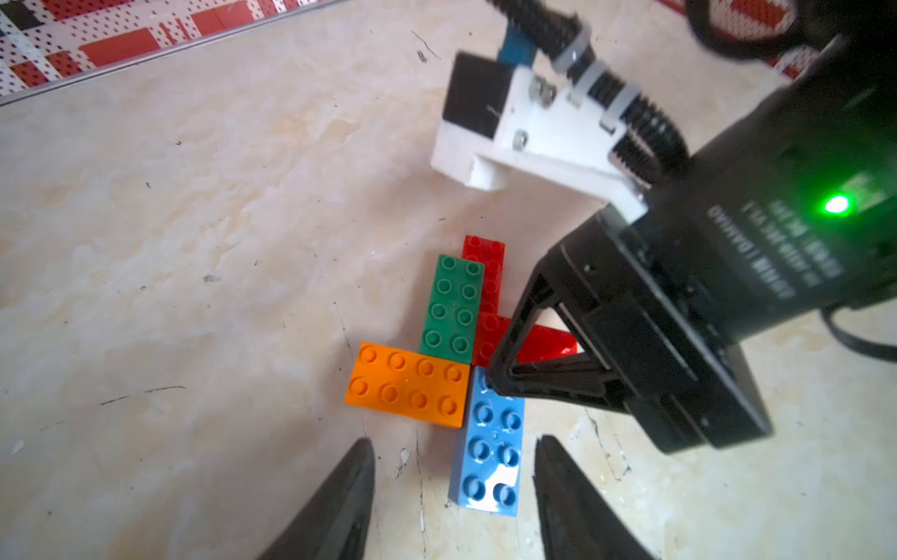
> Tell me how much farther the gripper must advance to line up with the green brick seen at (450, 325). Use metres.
0.092 m
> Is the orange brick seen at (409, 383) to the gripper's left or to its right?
left
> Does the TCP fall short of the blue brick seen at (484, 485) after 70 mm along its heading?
no
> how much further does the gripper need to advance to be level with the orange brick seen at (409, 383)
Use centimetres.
6.5 cm
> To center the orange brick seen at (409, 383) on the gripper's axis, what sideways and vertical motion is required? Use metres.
0.023 m to the left, 0.037 m down
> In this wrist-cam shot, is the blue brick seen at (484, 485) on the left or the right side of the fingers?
right
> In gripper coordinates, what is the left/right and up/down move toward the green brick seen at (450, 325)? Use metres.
0.001 m to the left, 0.020 m down
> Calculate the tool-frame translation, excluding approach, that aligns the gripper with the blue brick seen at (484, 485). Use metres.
0.015 m to the right, 0.063 m down
